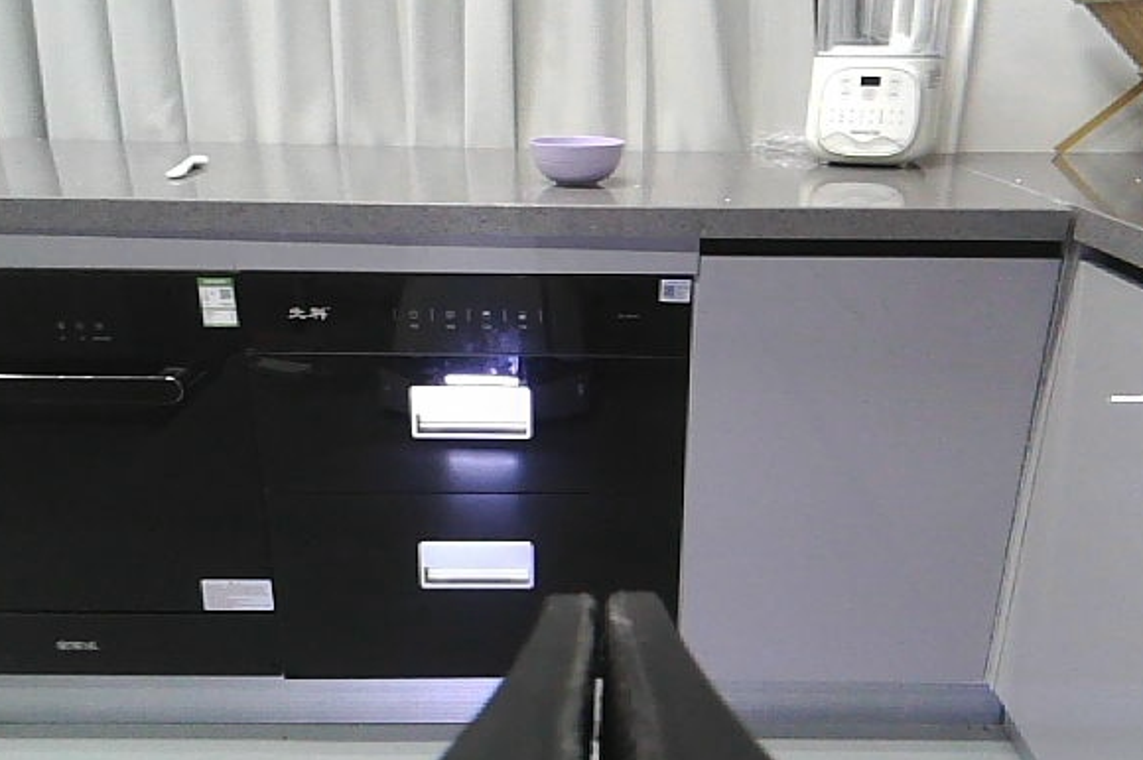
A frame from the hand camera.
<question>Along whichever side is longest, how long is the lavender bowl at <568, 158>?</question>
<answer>0.11 m</answer>
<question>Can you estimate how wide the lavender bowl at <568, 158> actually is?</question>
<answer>0.06 m</answer>
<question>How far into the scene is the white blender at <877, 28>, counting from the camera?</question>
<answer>1.60 m</answer>
